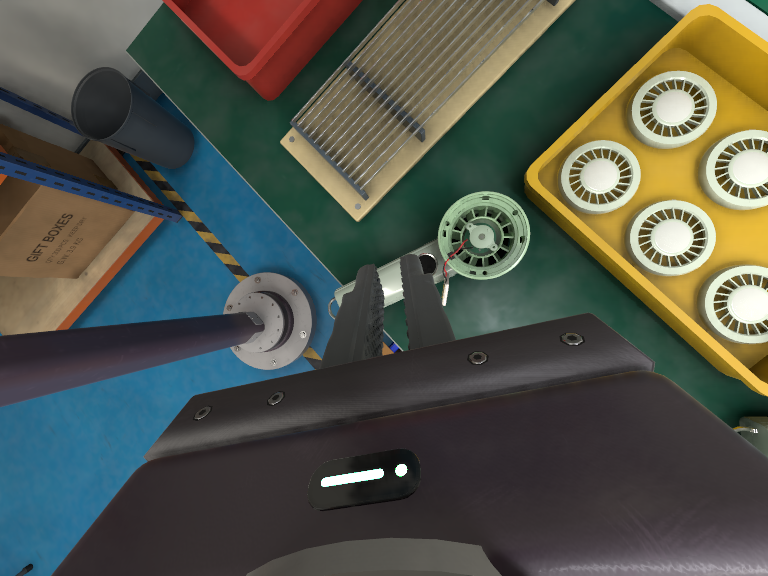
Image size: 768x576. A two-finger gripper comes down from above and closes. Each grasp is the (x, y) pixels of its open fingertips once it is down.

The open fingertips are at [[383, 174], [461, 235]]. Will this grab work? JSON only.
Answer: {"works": false, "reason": "finger_hits_object"}

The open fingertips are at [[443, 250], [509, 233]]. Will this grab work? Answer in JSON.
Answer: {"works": false, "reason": "too_narrow"}

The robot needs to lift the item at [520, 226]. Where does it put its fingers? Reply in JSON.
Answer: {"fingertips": [[435, 212], [518, 276]]}

